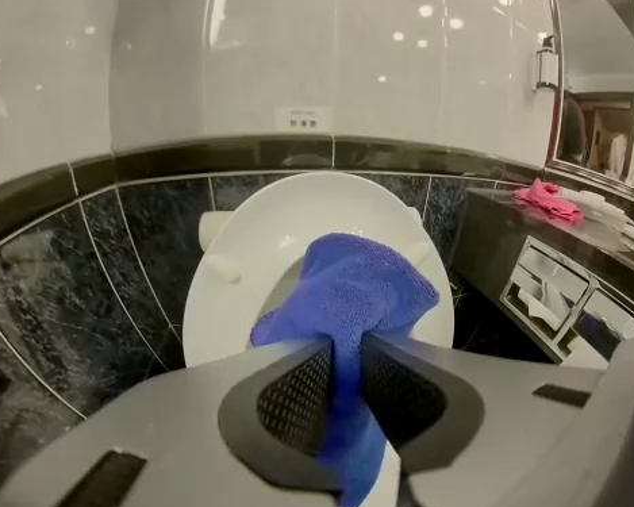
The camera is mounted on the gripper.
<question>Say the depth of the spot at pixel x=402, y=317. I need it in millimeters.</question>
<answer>107 mm.</answer>
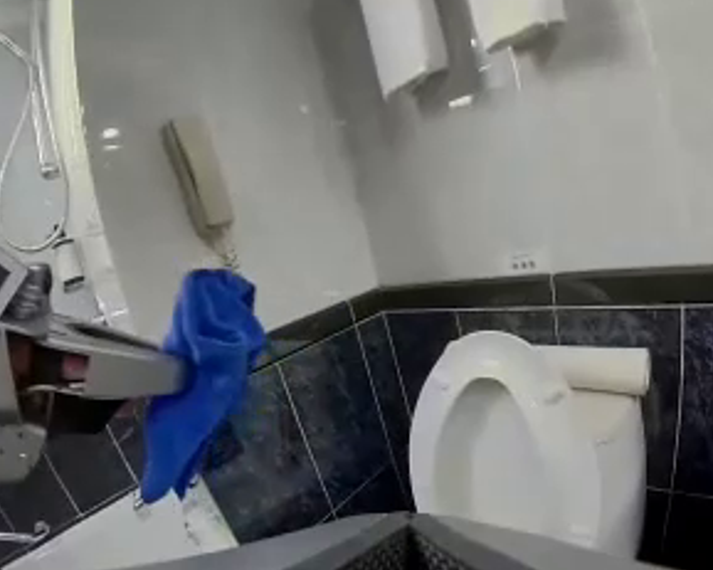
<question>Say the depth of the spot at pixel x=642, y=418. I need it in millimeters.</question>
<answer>541 mm.</answer>
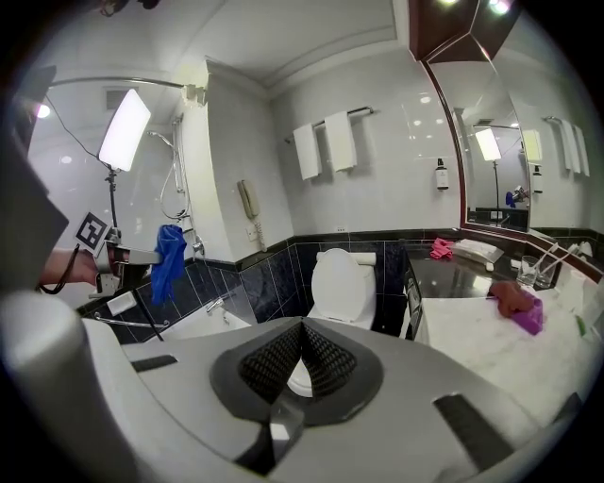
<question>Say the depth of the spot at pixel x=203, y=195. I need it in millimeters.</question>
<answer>708 mm.</answer>
